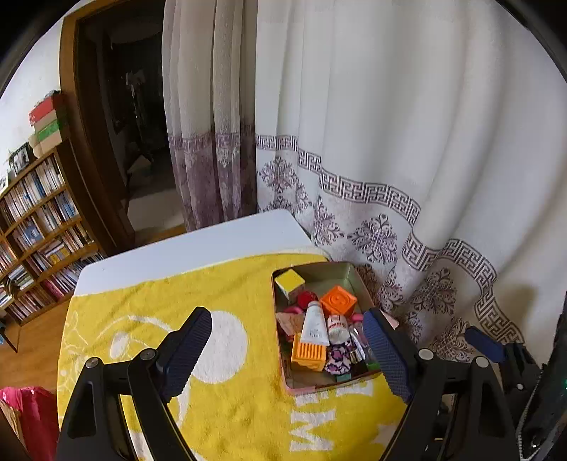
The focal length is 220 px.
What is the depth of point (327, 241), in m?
0.538
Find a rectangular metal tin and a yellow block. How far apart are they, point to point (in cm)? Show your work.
Rectangular metal tin: pixel (333, 385), depth ≈ 27.7 cm
Yellow block: pixel (290, 282), depth ≈ 42.1 cm
Difference across the image ≈ 15.4 cm
Depth difference = 42.1 - 27.7 = 14.4 cm
Straight-line distance = sqrt(difference across the image^2 + depth difference^2) = sqrt(15.4^2 + 14.4^2) = 21.1 cm
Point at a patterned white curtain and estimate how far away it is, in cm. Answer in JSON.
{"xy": [408, 160], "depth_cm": 32.1}
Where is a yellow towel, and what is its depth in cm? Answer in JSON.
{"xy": [220, 291], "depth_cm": 47.2}
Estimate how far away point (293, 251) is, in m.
0.558
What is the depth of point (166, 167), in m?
2.729
